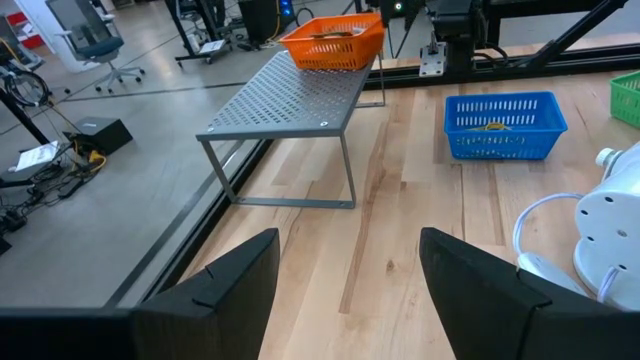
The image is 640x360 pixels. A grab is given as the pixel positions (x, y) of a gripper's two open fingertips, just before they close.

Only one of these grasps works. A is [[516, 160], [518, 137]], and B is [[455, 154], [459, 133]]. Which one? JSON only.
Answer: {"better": "A", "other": "off_balance"}

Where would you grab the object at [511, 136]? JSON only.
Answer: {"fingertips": [[432, 126], [465, 127]]}

